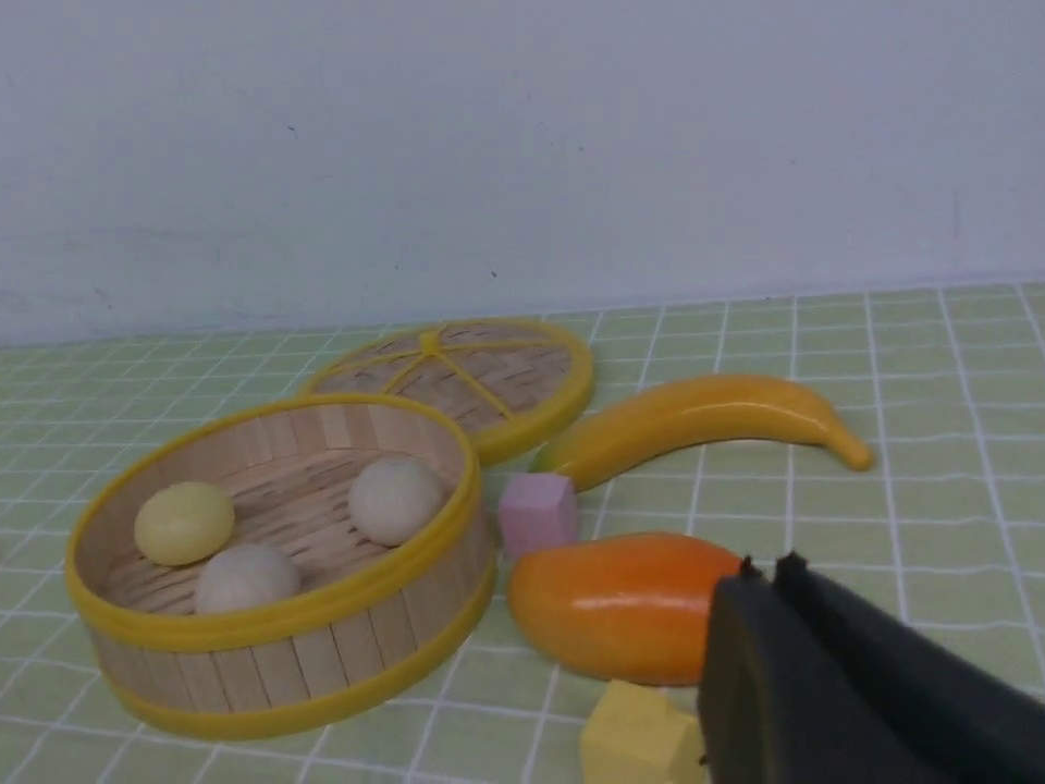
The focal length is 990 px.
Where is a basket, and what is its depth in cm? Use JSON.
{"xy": [273, 633], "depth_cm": 43.9}
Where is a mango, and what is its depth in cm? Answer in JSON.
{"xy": [610, 603], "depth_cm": 42.6}
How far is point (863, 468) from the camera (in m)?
0.54
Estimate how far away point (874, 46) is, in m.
0.66
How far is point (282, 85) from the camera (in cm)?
81.1
